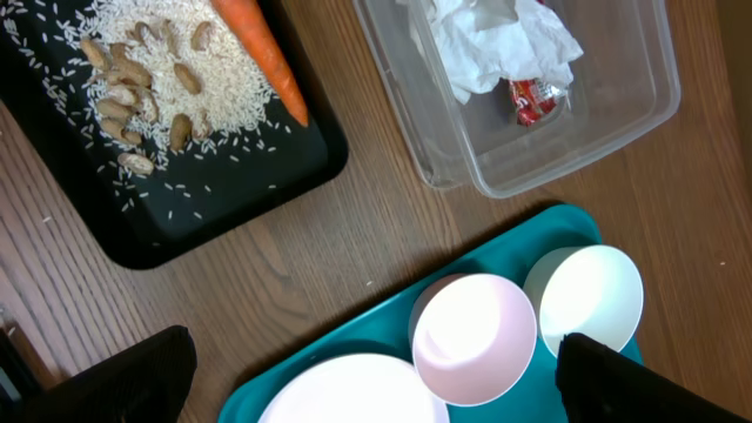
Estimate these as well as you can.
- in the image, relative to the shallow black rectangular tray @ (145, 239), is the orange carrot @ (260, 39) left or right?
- right
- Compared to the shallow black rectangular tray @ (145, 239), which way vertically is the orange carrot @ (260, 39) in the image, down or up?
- up
